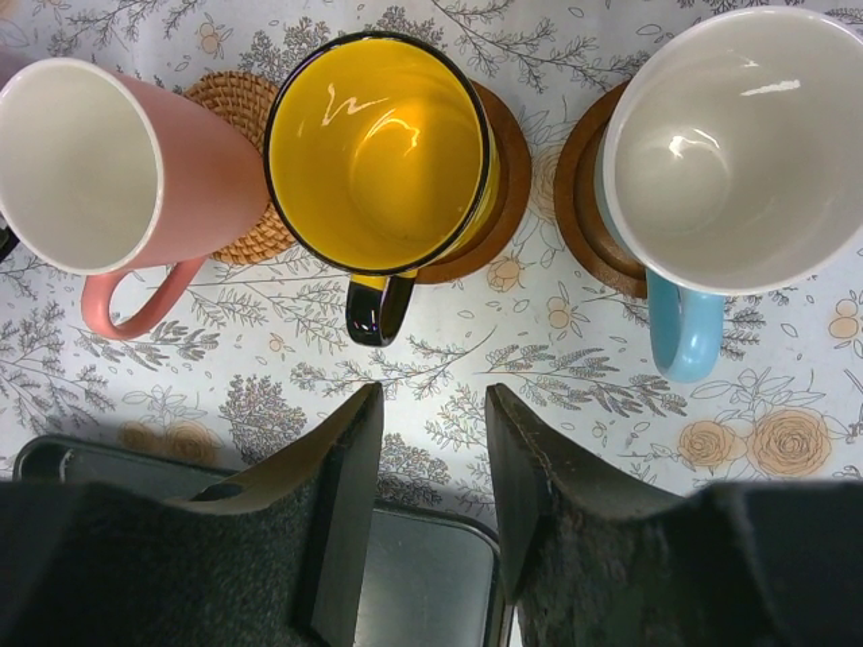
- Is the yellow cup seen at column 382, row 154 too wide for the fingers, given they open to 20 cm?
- No.
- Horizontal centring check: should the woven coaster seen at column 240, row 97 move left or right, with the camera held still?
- Right.
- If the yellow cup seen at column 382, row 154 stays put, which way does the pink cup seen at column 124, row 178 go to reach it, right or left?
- Right.
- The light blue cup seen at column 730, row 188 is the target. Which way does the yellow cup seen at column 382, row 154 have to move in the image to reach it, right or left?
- Right.
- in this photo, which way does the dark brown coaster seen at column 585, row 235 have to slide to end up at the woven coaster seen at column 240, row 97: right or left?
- Left.
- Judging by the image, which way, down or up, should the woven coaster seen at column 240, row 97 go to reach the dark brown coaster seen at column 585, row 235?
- Down.
